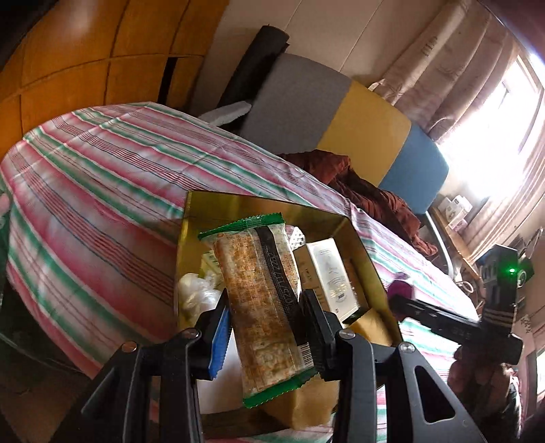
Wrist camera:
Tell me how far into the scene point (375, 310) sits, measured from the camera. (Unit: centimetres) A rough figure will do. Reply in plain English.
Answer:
By my estimate, point (375, 310) is 26cm from the camera.
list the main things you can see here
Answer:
bed, open box, packets, cushions, curtains, robot grippers
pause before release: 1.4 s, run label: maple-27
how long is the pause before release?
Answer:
1.4 s
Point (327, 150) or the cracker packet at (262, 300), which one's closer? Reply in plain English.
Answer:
Looking at the cracker packet at (262, 300) and point (327, 150), what sits nearer the lens is the cracker packet at (262, 300).
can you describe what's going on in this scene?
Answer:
a gripper is holding a packet over an open box of assorted items on a bed. a second gripper on the right is holding a small dark object. there are cushions at the head of the bed and a bright window with curtains behind.
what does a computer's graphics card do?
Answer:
it handles the calculations needed to draw images and video on the screen.
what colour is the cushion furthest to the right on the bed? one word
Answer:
blue
